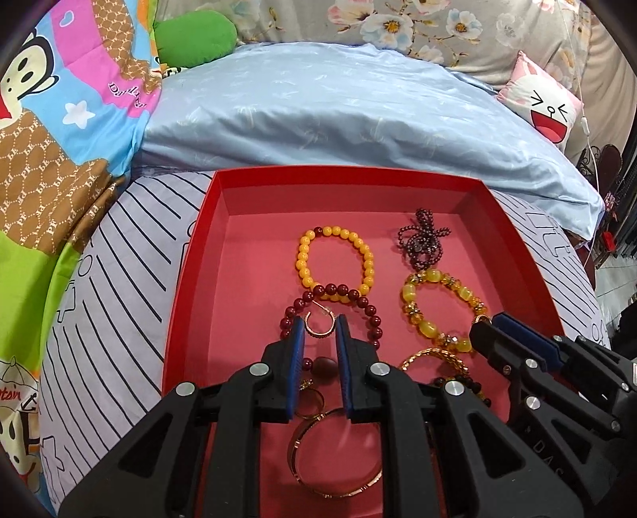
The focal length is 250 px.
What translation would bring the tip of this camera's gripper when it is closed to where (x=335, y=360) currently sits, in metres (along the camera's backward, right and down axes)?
(-0.011, 0.011, 0.028)

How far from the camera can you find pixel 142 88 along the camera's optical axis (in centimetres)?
30.7

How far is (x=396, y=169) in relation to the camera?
183mm

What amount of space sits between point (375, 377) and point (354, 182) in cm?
15.5

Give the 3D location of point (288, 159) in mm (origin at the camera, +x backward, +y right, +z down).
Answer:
(-328, -44, -142)

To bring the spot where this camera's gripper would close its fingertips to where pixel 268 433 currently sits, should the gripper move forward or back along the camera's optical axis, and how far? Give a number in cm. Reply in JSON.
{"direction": "back", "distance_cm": 1.8}

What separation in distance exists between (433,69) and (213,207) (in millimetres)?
1021

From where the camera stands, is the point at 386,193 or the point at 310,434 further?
the point at 386,193

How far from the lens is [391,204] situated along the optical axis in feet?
0.687

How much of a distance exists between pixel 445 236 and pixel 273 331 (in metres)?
0.171

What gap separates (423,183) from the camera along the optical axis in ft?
0.634

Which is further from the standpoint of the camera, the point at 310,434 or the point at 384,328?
the point at 384,328

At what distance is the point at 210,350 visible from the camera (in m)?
0.140

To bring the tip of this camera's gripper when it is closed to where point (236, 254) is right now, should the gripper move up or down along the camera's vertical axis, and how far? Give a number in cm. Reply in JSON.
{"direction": "up", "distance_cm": 3.8}

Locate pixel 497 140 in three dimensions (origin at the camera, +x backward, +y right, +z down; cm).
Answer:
(-32.6, 33.2, -22.0)

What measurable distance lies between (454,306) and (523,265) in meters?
0.071

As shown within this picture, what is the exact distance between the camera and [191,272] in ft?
0.419

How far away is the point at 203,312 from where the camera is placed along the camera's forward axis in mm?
141

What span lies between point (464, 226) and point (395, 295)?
120mm

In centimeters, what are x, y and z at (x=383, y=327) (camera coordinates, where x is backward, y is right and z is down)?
(-15.7, 4.4, 4.6)

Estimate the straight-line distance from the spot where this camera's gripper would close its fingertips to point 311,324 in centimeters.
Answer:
2.4

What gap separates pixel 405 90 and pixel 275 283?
0.488 meters

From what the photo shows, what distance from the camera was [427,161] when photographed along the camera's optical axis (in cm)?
32.7

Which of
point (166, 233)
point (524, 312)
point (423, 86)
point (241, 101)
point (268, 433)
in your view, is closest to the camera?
point (268, 433)

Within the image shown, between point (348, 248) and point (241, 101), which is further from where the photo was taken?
point (241, 101)

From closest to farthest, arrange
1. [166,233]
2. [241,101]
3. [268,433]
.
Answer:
[268,433] → [166,233] → [241,101]

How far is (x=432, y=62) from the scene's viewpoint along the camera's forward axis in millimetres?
741
